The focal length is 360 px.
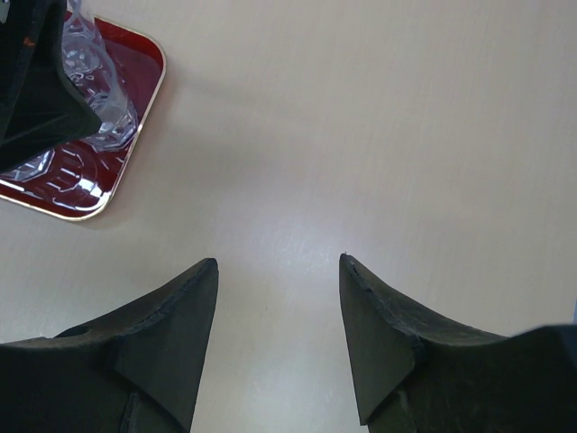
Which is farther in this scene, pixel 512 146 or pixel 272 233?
pixel 512 146

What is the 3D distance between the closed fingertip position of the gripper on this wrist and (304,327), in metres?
0.171

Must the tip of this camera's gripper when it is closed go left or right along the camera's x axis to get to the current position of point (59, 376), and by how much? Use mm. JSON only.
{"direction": "left", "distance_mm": 27}

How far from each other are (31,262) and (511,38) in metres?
0.501

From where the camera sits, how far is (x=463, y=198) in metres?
0.339

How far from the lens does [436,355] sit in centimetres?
5.2

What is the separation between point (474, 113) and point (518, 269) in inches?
6.22

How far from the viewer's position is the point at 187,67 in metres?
0.318

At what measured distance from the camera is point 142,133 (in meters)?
0.305

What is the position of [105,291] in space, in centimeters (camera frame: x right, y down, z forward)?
(-14.9, 5.9, 28.6)

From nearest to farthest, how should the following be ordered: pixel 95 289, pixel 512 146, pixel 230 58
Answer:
pixel 95 289
pixel 230 58
pixel 512 146

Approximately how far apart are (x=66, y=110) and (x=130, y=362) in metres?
0.174

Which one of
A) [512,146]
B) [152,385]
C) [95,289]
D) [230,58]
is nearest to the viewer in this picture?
[152,385]

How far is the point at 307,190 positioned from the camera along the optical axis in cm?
31.9

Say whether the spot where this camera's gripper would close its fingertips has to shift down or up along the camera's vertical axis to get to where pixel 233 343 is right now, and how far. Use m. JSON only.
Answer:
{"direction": "down", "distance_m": 0.083}

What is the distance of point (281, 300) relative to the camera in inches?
11.96

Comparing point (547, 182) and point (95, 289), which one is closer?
point (95, 289)

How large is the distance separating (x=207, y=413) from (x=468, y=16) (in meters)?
0.452

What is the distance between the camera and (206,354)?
0.290 metres

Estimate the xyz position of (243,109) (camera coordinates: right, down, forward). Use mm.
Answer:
(-42, -99, 321)

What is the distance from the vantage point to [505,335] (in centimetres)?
32.7

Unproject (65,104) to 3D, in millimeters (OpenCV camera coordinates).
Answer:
(-118, -60, 184)

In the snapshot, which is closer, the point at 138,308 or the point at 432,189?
the point at 138,308

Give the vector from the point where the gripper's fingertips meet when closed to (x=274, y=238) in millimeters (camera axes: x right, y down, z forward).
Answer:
(-8, -2, 161)

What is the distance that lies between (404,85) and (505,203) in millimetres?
151

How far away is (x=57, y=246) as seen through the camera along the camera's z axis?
28.5cm

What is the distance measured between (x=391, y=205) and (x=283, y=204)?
0.100 meters
